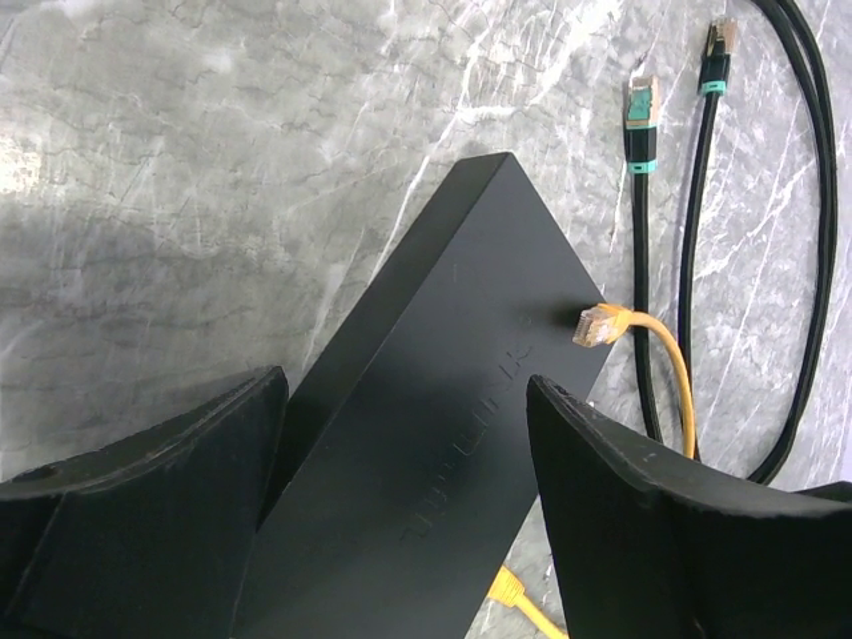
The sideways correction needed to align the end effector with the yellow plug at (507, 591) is 40 mm right.
